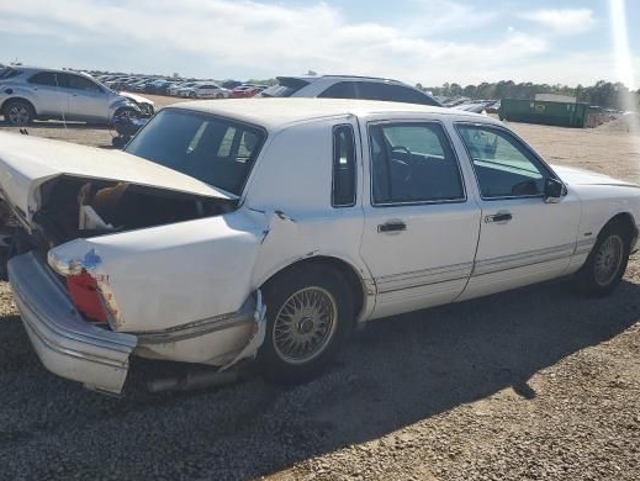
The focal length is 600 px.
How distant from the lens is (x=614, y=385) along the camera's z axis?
3953 mm

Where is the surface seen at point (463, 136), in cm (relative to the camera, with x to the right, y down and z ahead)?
(102, -74, 431)

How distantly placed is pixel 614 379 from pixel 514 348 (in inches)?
26.7

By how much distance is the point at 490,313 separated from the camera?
5.01m

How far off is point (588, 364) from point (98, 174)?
3.47 meters

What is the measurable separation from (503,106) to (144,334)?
4800 cm

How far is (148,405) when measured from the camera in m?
3.29

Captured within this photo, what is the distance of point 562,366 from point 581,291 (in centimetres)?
151

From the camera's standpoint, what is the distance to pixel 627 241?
18.2 feet

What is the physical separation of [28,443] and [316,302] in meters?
1.68

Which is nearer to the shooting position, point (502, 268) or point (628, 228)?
point (502, 268)

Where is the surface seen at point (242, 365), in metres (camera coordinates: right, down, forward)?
(-0.44, 0.71, 3.36)

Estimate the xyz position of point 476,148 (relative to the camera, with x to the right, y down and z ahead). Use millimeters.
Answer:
(1144, -670, 4401)

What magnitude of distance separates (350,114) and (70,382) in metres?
2.33

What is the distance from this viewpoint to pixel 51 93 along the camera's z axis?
16.2 m

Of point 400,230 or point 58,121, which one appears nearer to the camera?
point 400,230

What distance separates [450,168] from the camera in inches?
165

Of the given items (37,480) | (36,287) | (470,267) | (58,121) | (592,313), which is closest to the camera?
(37,480)

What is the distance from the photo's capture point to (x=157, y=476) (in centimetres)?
273

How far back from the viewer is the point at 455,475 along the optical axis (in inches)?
116

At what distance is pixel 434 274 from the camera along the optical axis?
4032 millimetres

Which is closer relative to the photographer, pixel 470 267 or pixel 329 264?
pixel 329 264

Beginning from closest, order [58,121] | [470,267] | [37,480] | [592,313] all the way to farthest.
[37,480], [470,267], [592,313], [58,121]
